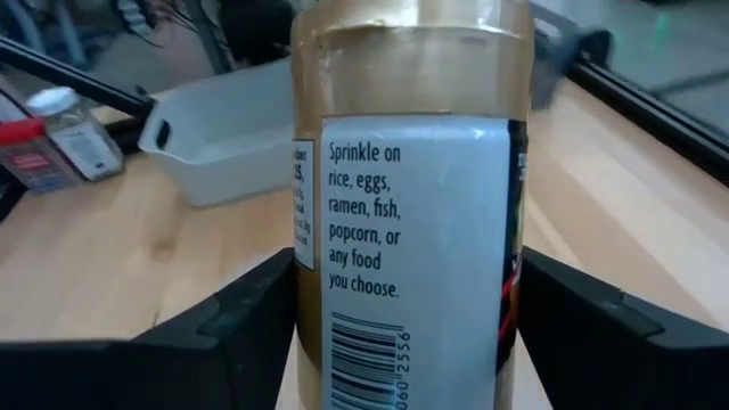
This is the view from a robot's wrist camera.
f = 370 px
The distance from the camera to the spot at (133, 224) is 39.5 cm.
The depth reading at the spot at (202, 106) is 47.3 cm.
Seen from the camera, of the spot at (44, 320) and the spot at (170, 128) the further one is the spot at (170, 128).
